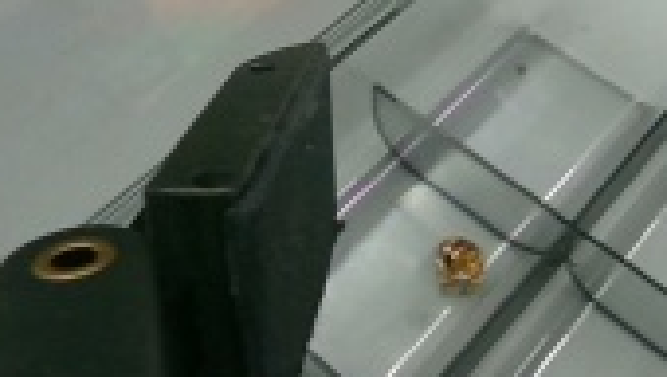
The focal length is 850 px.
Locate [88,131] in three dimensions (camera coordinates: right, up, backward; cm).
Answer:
(-6.4, 1.6, -24.0)

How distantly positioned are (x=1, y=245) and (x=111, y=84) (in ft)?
0.173

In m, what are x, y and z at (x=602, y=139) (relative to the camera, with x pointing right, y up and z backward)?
(0.075, 0.014, -0.228)

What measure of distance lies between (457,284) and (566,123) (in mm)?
60

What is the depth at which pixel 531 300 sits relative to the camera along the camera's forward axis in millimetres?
202

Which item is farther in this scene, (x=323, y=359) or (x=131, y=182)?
(x=131, y=182)

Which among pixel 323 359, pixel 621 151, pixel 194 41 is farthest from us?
pixel 194 41

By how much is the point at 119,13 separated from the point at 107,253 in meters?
0.197

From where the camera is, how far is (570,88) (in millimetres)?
238

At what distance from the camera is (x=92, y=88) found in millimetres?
248

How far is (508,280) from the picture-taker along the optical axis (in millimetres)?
204

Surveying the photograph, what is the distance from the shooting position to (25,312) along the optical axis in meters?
0.072

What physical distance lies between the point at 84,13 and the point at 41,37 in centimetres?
1.4

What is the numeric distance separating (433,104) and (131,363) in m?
0.181

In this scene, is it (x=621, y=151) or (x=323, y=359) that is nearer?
(x=323, y=359)

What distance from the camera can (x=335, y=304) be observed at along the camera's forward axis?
20.8cm

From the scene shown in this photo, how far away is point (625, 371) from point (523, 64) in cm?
9.4

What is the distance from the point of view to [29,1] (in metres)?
0.266

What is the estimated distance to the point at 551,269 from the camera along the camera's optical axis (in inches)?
8.07

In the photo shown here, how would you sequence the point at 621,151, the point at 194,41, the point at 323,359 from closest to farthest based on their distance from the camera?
the point at 323,359 < the point at 621,151 < the point at 194,41

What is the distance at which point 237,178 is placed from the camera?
0.263 ft

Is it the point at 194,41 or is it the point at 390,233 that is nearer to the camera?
the point at 390,233

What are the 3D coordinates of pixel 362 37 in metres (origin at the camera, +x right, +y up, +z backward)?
(0.007, 0.035, -0.197)
